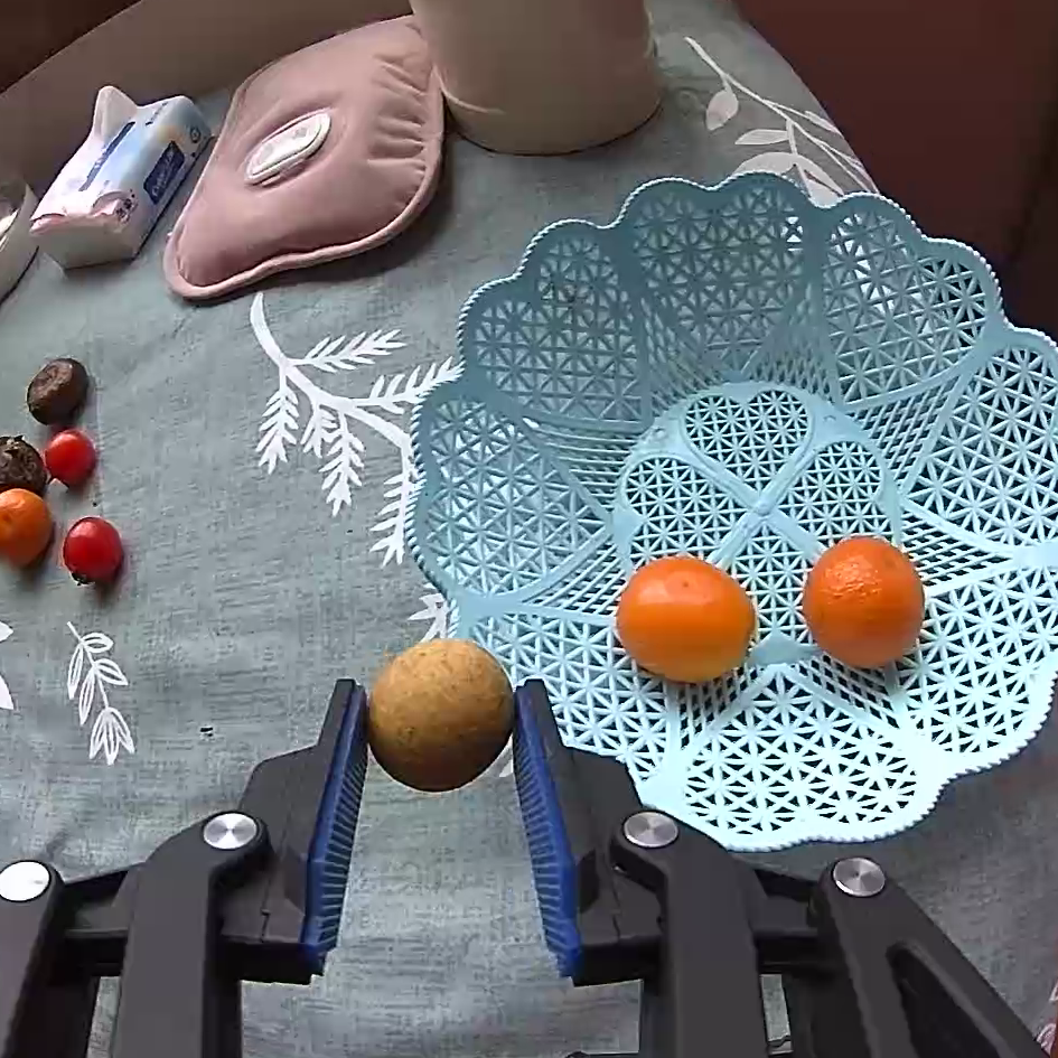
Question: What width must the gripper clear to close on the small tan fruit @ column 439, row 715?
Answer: 2.5 cm

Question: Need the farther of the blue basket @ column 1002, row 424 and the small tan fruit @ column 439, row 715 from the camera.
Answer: The blue basket

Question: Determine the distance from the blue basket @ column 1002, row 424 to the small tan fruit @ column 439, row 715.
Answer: 20.7 cm

